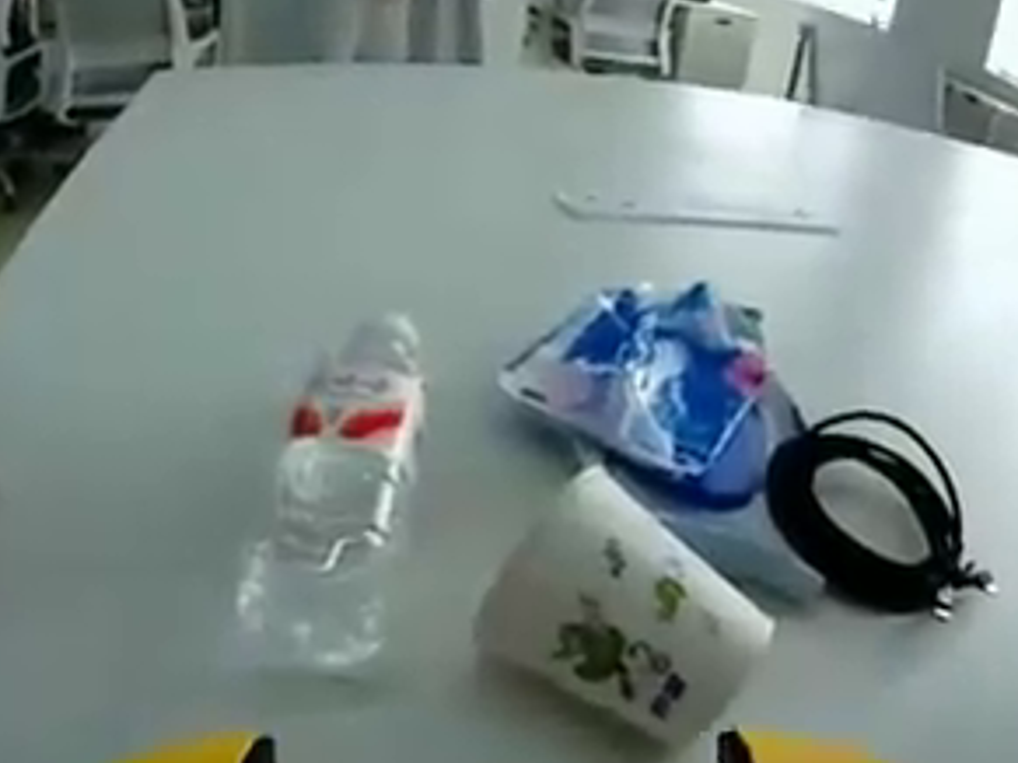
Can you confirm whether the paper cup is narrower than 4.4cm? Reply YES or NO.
NO

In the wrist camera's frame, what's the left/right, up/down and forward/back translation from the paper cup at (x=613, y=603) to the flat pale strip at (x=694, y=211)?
Right 14.2cm; up 24.1cm; forward 41.7cm

